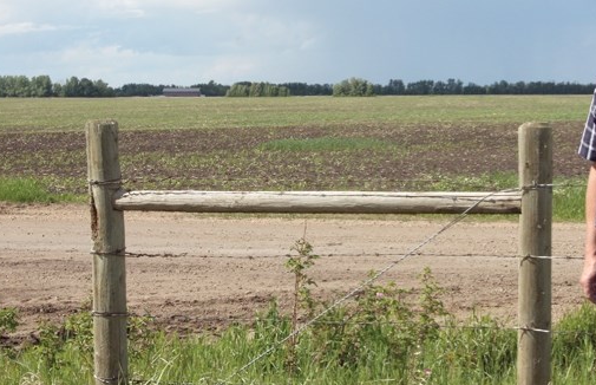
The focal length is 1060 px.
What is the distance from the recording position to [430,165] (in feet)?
88.0

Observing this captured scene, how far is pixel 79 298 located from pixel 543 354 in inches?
229

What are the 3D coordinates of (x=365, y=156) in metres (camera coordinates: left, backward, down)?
(-1.84, -29.09, -0.98)

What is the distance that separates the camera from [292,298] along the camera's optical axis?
9.60 m

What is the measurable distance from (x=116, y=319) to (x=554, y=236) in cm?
832

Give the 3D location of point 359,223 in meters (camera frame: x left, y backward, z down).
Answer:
(-0.83, -14.35, 0.42)

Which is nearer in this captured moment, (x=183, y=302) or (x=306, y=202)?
(x=306, y=202)

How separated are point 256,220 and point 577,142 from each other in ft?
77.8

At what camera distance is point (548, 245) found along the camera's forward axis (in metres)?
5.03

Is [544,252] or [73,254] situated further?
[73,254]

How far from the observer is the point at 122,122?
6366 centimetres

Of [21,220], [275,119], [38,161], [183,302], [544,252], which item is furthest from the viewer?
[275,119]

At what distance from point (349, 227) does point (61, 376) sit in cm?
836

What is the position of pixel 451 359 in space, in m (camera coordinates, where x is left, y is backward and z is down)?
(-0.92, -6.34, 1.00)

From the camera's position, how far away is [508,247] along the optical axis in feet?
39.8

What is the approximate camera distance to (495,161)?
28293mm

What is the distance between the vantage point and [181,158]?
2974cm

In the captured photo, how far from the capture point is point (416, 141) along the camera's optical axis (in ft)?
125

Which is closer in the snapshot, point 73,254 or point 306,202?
point 306,202

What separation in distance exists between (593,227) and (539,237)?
24.1 inches

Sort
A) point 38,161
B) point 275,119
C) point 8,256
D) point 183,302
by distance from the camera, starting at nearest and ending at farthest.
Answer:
1. point 183,302
2. point 8,256
3. point 38,161
4. point 275,119

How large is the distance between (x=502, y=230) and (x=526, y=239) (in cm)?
849

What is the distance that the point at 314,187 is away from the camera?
2030 centimetres
